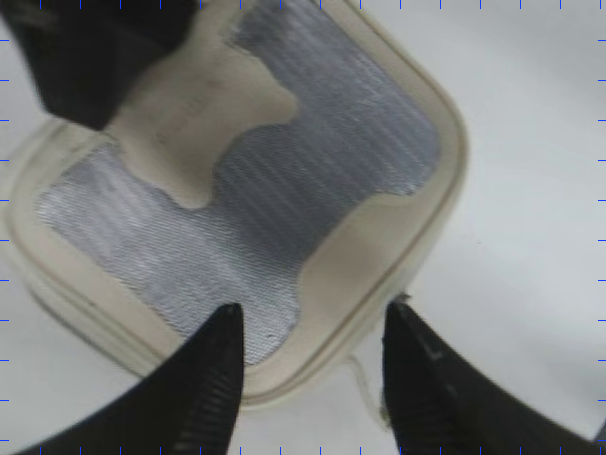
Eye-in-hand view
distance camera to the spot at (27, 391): 300 mm
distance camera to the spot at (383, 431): 307 mm
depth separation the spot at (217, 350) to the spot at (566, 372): 232 mm
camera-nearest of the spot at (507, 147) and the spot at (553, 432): the spot at (553, 432)
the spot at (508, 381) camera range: 321 mm
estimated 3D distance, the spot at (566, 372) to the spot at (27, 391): 358 mm
